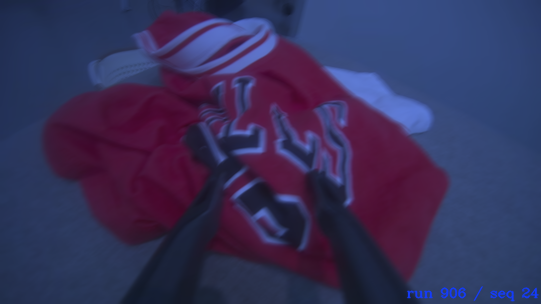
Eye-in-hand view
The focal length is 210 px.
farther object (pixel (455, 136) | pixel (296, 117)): pixel (455, 136)
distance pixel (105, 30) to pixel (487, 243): 159.6 cm
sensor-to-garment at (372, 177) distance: 11.6 cm
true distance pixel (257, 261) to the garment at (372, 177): 7.7 cm
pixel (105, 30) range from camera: 107.6 cm
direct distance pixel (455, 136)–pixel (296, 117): 18.9 cm
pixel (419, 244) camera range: 10.3 cm
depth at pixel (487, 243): 12.9 cm
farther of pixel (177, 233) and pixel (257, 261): pixel (257, 261)
